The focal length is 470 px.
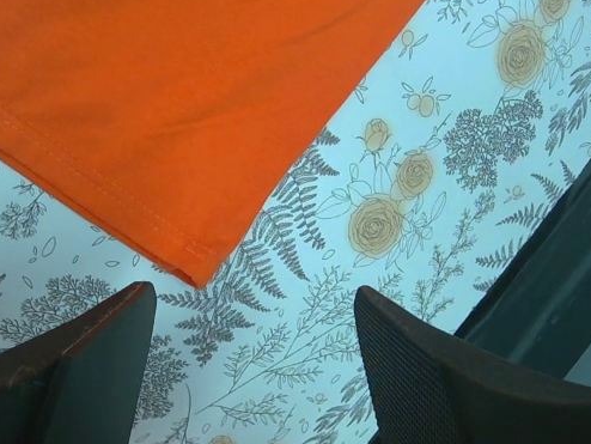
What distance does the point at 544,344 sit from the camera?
0.399 m

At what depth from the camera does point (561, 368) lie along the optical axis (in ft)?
1.366

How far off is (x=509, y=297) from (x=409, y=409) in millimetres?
306

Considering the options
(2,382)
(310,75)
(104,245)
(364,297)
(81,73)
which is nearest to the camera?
(2,382)

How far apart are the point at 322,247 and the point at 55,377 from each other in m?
0.222

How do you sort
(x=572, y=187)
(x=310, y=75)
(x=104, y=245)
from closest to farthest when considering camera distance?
1. (x=104, y=245)
2. (x=310, y=75)
3. (x=572, y=187)

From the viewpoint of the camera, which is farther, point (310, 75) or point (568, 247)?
point (568, 247)

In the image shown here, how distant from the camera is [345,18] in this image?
0.855 feet

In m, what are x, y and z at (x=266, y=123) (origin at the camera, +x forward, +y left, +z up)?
(0.255, 0.016, 0.053)

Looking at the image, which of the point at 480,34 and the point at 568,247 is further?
the point at 568,247

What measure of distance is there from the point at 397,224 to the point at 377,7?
0.129 m

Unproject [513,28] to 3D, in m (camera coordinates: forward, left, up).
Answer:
(0.311, -0.137, 0.122)

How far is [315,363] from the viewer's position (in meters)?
0.308

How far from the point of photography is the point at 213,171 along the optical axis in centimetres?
24.8

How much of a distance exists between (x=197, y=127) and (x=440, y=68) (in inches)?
6.12

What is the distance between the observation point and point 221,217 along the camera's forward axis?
25.4cm

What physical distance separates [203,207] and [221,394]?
12.0 cm

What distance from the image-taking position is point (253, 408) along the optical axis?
29.6 cm

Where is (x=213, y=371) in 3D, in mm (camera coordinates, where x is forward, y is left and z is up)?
(278, 50, -91)

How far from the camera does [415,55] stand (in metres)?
0.286

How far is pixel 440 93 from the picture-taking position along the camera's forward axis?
29.9 cm

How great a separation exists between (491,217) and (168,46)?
9.61 inches
